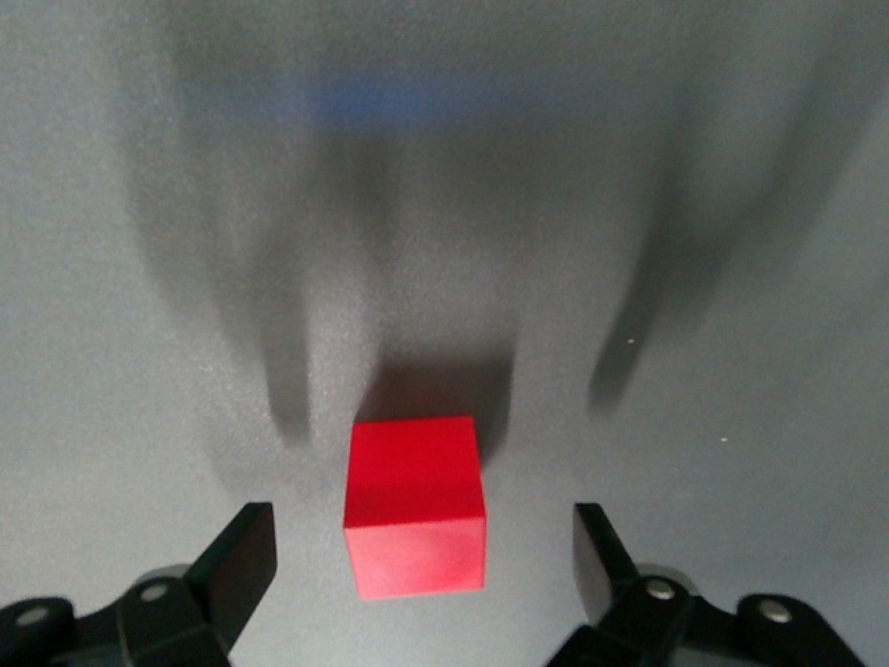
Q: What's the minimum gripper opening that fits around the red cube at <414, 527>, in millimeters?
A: The width of the red cube at <414, 527> is 35 mm.
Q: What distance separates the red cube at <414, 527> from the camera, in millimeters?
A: The z-distance from the camera to the red cube at <414, 527> is 131 mm.
